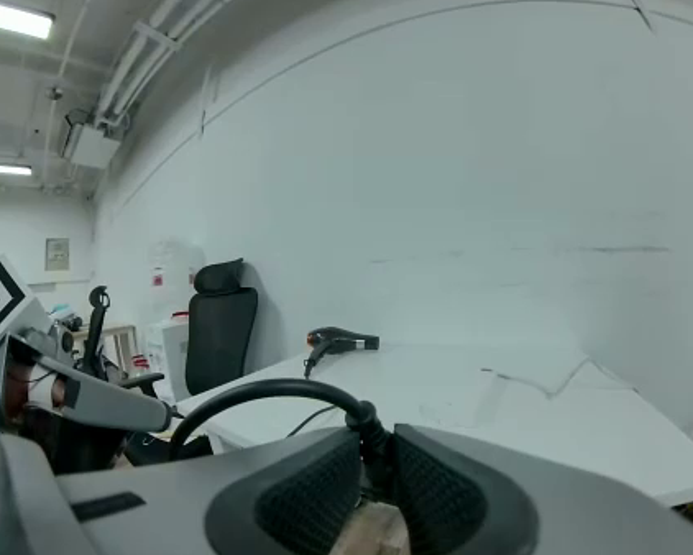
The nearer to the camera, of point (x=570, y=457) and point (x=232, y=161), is point (x=570, y=457).
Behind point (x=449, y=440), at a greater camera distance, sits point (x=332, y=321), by 0.895 m.
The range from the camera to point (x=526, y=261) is 0.635 m.
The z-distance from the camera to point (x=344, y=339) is 0.778 m.
